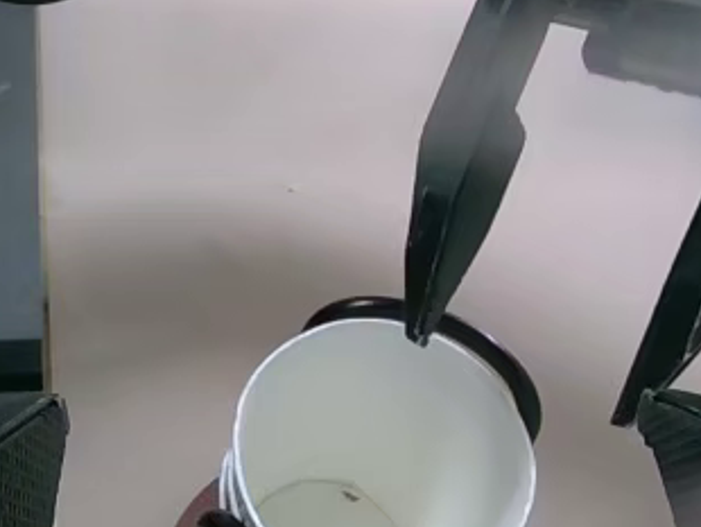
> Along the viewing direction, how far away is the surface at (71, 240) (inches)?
14.9
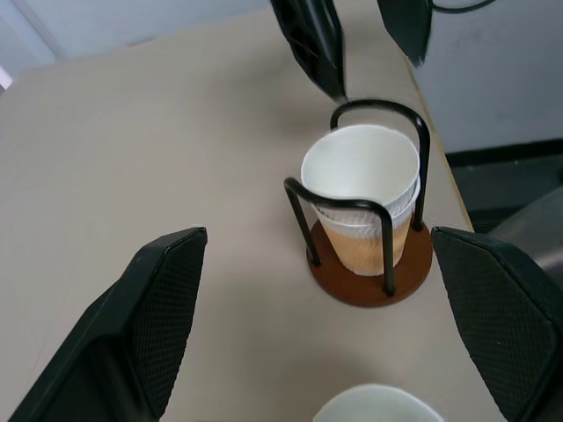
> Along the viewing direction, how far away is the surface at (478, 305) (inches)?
3.1
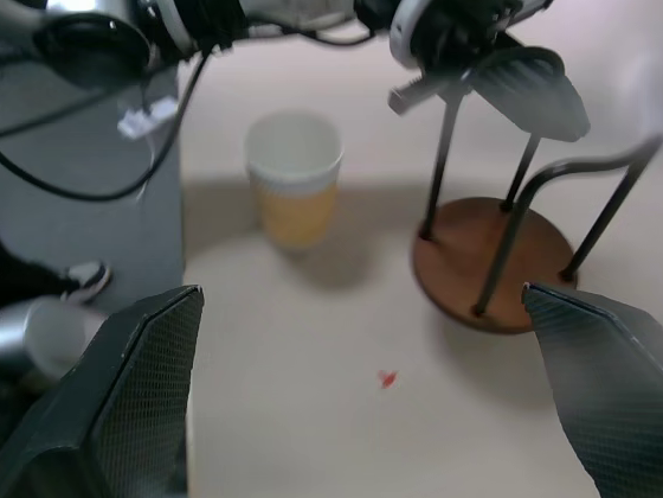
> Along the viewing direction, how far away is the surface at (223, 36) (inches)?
11.8
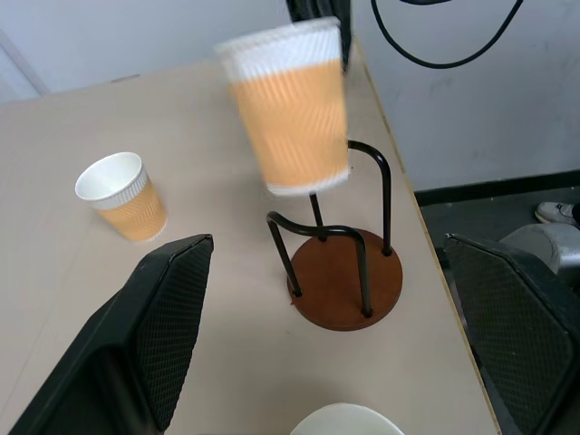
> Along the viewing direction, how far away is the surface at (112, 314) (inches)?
2.5
